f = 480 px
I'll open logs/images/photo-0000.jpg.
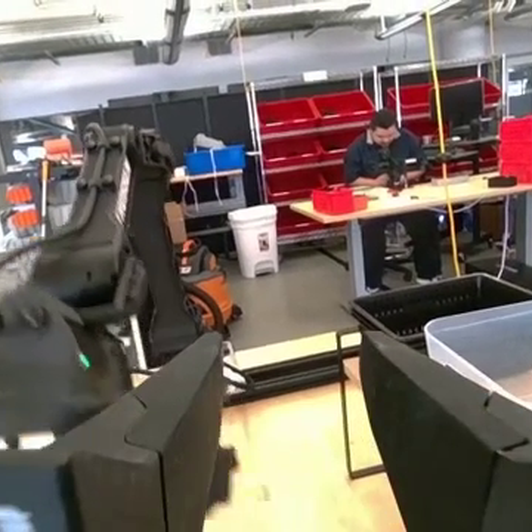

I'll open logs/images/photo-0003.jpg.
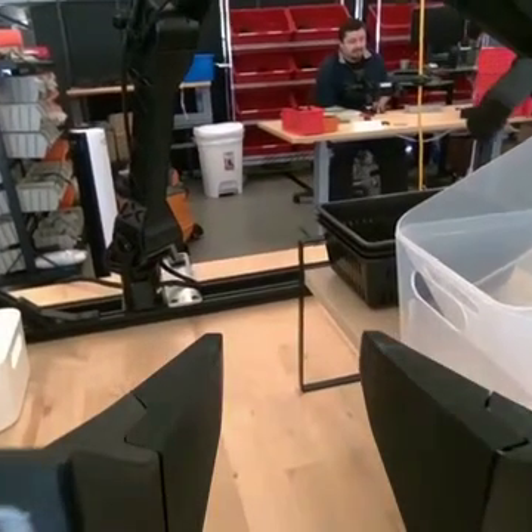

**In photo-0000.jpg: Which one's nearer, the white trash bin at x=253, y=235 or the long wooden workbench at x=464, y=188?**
The long wooden workbench

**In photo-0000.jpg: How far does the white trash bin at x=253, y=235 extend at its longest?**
Approximately 1.9 ft

